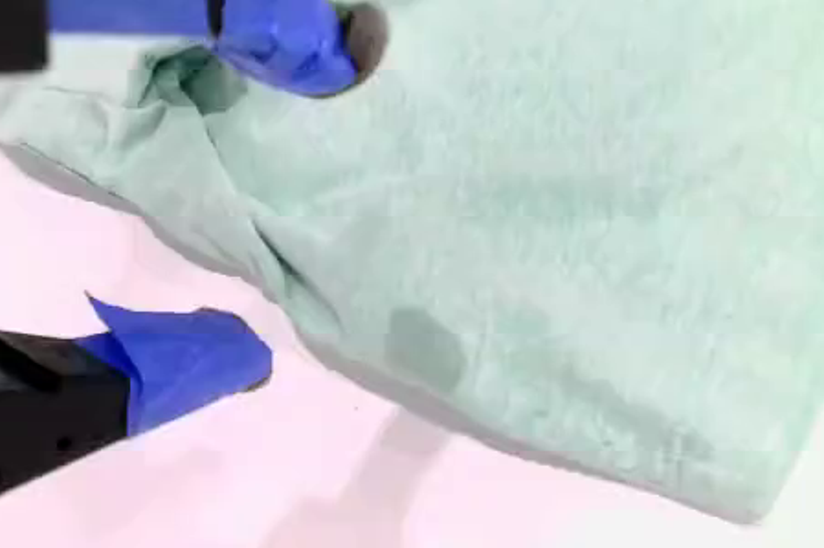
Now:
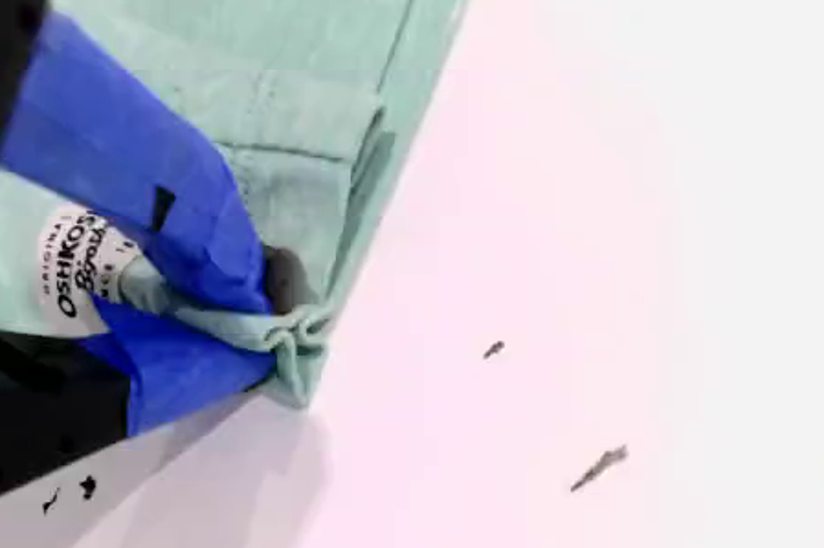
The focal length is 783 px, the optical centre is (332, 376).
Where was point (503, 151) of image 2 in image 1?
out of view
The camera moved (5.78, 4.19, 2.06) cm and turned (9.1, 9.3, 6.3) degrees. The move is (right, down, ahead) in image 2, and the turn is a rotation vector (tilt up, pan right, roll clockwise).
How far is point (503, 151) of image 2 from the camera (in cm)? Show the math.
Match in image 1: out of view, so can't triangulate
Estimated depth ≈ 12.0 cm
